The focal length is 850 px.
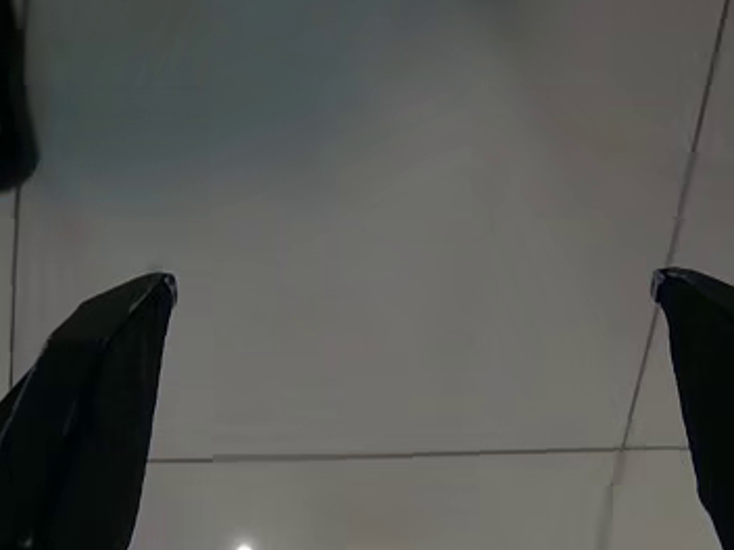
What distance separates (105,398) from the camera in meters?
0.085

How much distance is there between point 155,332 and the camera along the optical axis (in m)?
0.106

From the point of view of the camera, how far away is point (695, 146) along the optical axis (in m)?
0.752

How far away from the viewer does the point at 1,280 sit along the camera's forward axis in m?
0.632

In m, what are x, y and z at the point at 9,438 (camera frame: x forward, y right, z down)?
(0.076, -0.032, 0.014)

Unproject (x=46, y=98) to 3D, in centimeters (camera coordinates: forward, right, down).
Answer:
(59.6, -23.3, -12.8)

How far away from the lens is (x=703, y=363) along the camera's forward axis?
10.1 centimetres

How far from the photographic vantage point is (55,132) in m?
0.605

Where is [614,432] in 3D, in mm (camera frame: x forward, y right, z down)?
(813, 229, 144)

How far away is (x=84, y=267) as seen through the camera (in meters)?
0.646

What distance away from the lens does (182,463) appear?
0.727 m

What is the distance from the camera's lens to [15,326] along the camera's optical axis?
64.2cm
